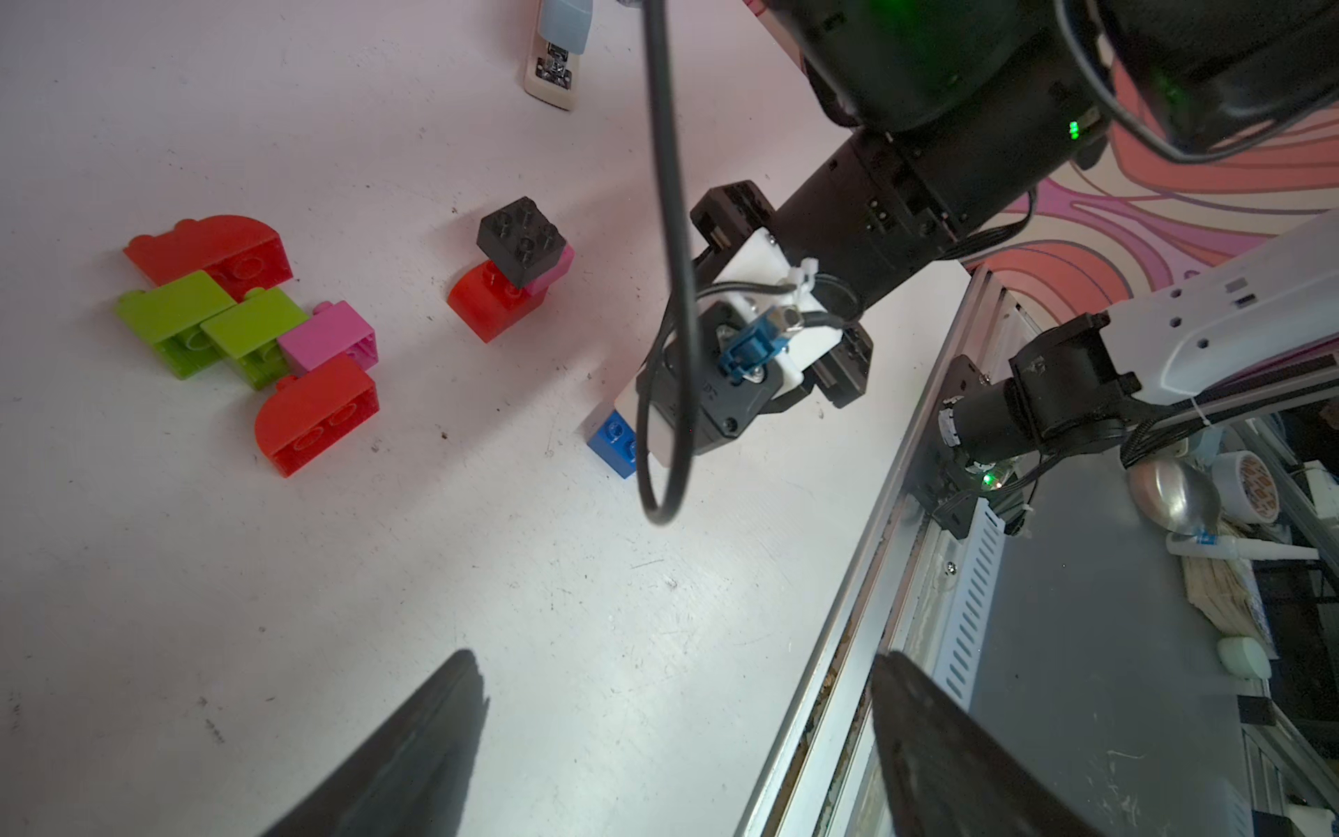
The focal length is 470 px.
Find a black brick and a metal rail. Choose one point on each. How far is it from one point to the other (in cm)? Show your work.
Black brick: at (519, 240), depth ≈ 23.9 cm
Metal rail: at (856, 580), depth ≈ 34.1 cm
Offset in the image plane ≈ 29.0 cm
Depth offset = 34.1 - 23.9 = 10.2 cm
Total distance = √(offset in the image plane² + depth offset²) = √(29.0² + 10.2²) = 30.7 cm
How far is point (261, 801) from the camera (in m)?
0.17
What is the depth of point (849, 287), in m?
0.19
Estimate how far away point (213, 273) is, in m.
0.20
